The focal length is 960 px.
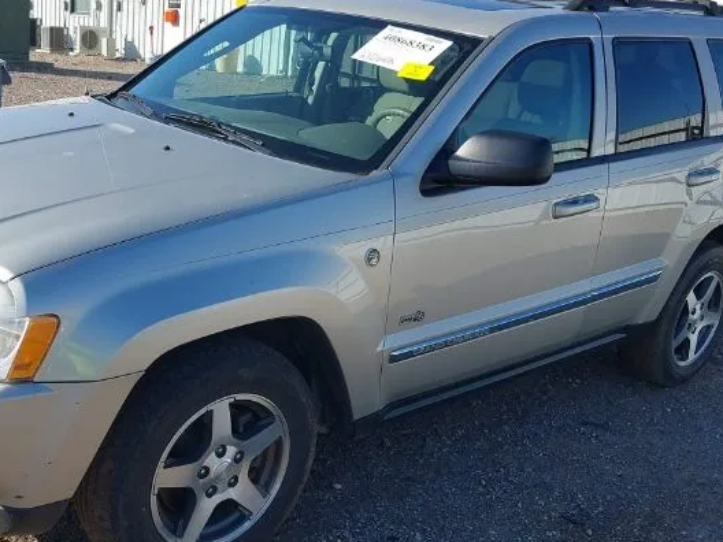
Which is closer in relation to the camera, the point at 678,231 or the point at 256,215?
the point at 256,215

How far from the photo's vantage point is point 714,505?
4092 mm

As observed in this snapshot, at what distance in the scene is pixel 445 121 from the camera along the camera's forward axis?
3.48m

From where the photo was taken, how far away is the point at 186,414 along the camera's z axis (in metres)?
2.79

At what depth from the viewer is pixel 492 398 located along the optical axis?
486 cm

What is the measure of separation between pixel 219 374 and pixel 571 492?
1.89m

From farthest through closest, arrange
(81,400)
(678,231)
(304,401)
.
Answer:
(678,231) > (304,401) > (81,400)

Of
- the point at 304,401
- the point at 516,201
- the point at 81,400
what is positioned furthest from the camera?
the point at 516,201

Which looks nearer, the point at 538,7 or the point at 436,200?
the point at 436,200

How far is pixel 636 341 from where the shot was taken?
16.7 feet

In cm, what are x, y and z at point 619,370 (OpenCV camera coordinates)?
(141, 55, 535)

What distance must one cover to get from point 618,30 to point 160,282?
8.77ft

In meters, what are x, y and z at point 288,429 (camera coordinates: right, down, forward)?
(-0.24, 0.52, 3.14)

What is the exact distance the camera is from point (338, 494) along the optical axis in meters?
3.76

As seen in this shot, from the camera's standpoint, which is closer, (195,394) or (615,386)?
(195,394)

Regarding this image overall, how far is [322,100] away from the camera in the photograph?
148 inches

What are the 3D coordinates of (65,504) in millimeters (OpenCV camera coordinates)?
(-842, 664, 2650)

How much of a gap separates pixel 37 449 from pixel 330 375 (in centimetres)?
108

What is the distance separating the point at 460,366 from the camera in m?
3.74

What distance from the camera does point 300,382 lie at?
3.12 m

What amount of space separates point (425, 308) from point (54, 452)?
1.46 metres

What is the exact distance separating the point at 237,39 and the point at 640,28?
6.04ft

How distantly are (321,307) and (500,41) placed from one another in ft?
4.50
